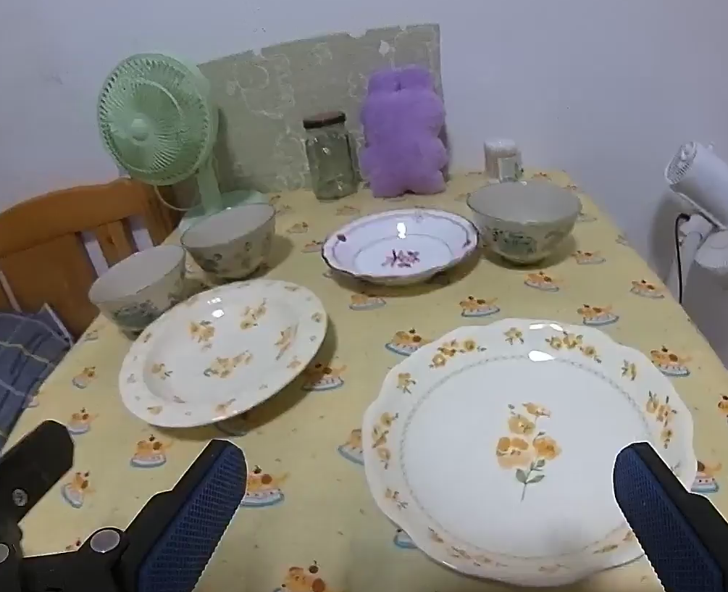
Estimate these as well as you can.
depth of pixel <455, 282> - 0.467 m
pixel <292, 364> camera range - 0.343 m
pixel <703, 138> camera range - 0.667 m
depth to pixel <566, 46> - 0.635 m
distance from camera to pixel <712, 531> - 0.056 m
depth order pixel <134, 72> vs pixel <124, 575> - farther - pixel <134, 72>
